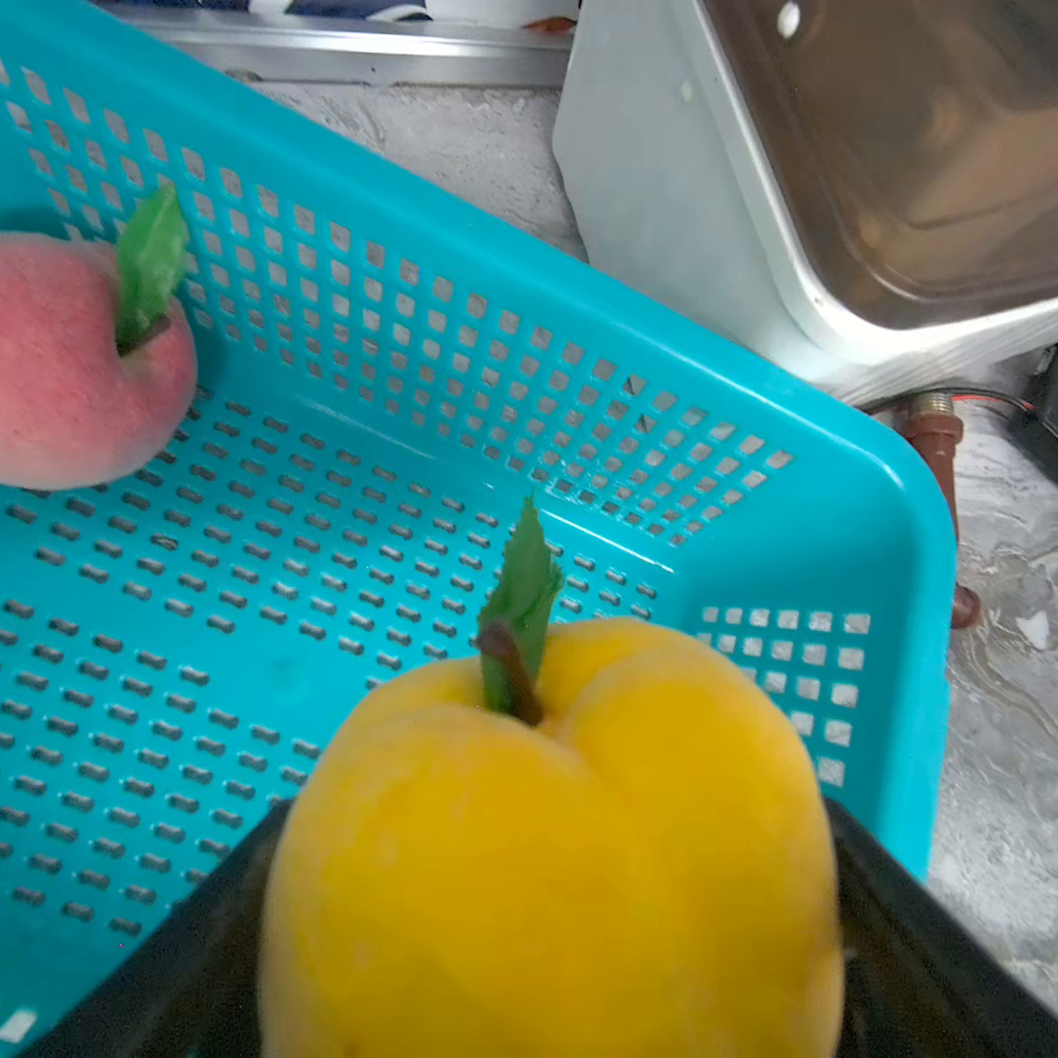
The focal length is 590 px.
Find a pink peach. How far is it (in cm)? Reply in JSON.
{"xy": [7, 383], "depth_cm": 15.5}
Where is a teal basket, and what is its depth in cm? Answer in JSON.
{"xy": [37, 689], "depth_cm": 19.7}
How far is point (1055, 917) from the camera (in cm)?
27.6
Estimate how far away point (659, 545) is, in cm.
25.1
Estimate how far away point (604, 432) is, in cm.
21.1
